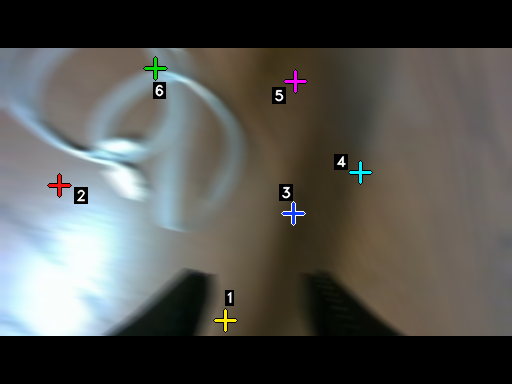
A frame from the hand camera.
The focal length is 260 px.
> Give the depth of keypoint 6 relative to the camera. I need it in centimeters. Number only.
19.7
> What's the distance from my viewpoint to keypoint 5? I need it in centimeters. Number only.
23.3
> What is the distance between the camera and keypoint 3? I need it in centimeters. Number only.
26.1
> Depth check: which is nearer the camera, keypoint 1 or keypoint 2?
keypoint 2
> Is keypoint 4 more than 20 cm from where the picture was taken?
Yes
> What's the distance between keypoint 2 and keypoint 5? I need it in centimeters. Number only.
21.0
